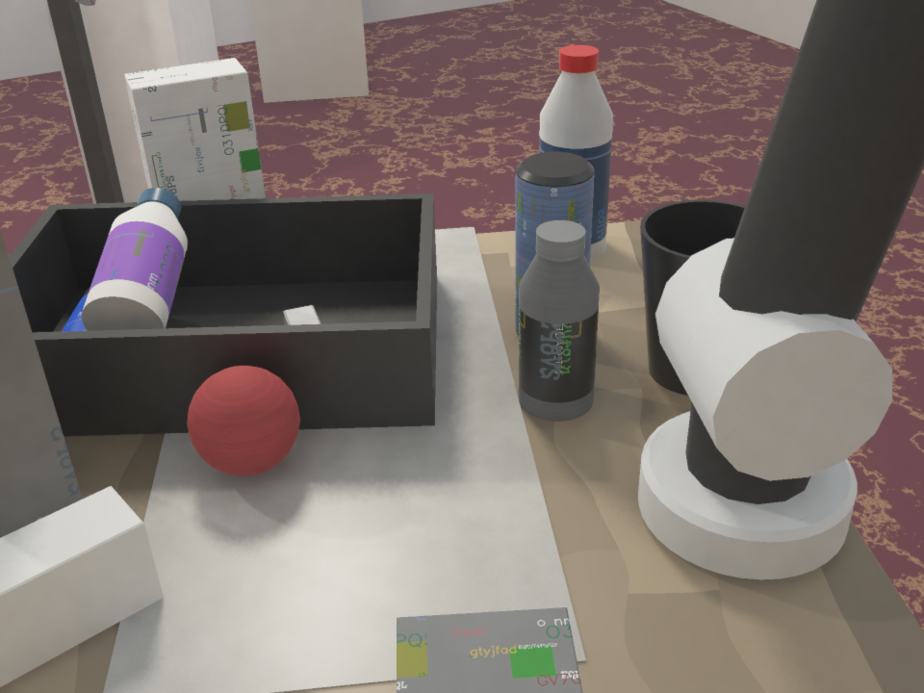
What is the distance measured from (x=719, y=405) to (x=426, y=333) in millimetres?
205

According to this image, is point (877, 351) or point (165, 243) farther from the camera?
point (165, 243)

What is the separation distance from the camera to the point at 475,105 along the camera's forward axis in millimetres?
3171

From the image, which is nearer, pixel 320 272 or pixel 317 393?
pixel 317 393

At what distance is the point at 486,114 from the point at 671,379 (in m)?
2.535

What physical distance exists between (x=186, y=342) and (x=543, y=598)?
26.8cm

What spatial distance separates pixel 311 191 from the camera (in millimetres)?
2647

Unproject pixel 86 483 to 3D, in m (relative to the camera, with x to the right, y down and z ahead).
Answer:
(-0.231, 0.084, 0.619)

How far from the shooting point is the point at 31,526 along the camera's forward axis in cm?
50.5

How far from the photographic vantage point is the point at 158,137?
30.04 inches

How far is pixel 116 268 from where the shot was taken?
2.124ft

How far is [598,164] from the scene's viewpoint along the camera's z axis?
2.626 ft

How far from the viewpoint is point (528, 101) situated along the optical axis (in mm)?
3188

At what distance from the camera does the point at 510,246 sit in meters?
0.870

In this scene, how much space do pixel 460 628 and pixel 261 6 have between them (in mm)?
2956

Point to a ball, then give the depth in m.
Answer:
(243,421), 0.578 m

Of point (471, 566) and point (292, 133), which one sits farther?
point (292, 133)

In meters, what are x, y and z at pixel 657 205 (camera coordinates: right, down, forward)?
(0.490, -0.353, 2.516)
